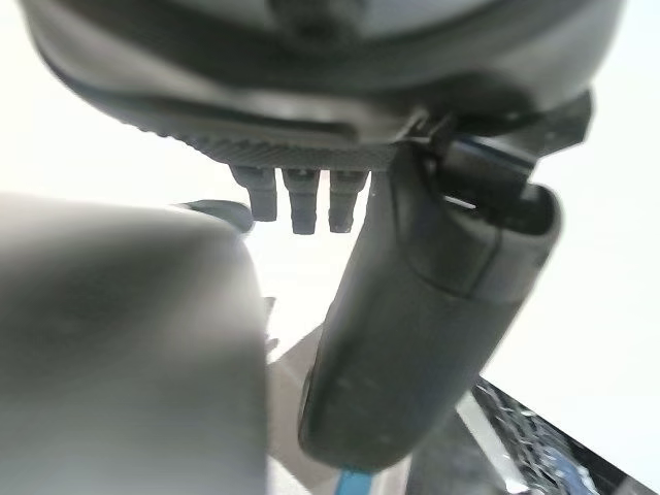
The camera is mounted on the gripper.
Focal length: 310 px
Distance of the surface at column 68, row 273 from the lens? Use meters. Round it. 0.04 m
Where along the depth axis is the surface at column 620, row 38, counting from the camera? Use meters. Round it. 0.13 m
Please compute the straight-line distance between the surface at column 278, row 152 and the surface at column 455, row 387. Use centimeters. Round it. 6 cm
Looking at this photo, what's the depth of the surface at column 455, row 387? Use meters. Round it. 0.07 m
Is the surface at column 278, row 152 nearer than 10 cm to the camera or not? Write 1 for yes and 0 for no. 1
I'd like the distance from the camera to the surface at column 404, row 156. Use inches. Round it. 2 in
